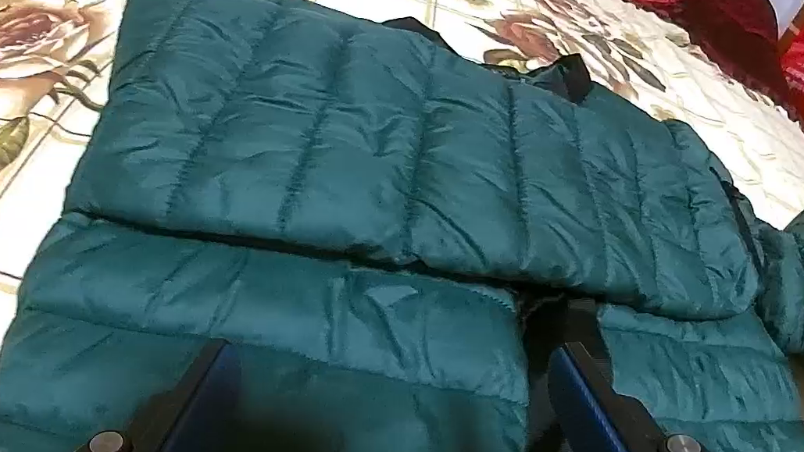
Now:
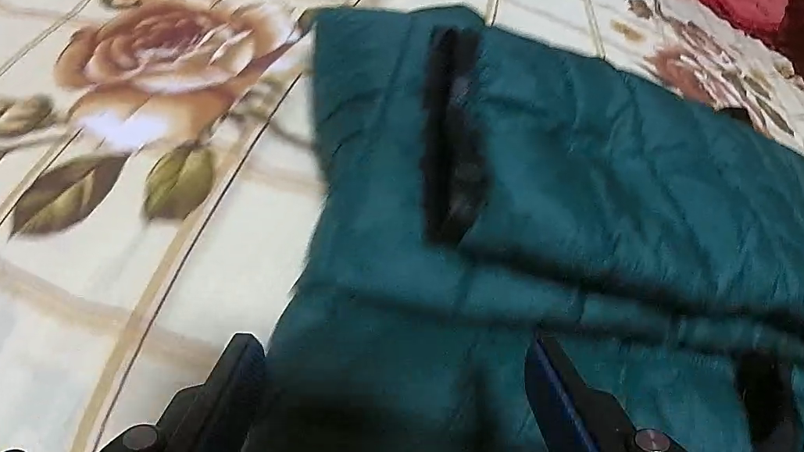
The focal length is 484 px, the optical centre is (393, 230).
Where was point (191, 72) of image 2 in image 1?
[34, 61]
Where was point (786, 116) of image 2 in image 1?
[659, 74]
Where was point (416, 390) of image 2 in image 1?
[123, 287]
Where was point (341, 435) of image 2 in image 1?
[59, 321]
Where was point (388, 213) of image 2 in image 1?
[118, 144]
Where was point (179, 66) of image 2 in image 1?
[26, 57]
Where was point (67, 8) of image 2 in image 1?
out of view
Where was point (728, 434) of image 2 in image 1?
[486, 358]
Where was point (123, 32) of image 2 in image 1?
out of view
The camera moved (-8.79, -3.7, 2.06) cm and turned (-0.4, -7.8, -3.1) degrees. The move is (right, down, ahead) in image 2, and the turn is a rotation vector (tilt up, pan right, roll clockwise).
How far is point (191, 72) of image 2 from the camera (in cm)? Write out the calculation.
Same point in image 1: (34, 61)
Lens distortion: too large to triangulate
Depth by eye ≈ 26.5 cm
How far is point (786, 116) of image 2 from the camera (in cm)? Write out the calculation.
Same point in image 1: (659, 74)
Lens distortion: too large to triangulate
Depth by eye ≈ 47.5 cm
